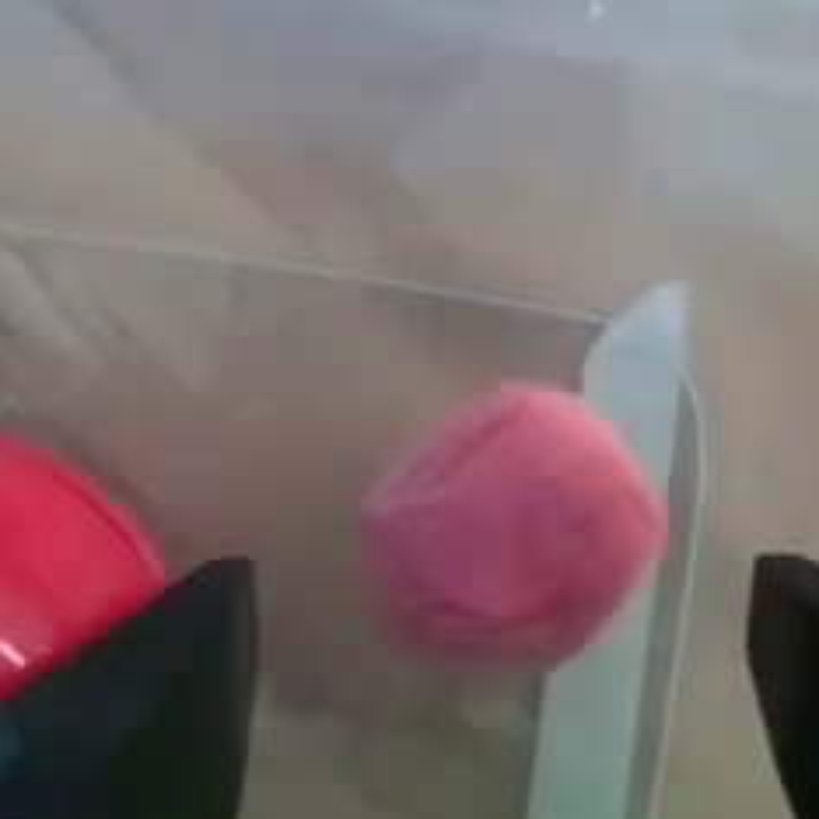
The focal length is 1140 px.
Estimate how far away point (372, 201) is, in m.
0.132
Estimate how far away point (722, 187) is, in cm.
13.5
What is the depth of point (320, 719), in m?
0.136
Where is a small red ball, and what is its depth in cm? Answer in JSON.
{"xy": [516, 516], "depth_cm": 11.7}
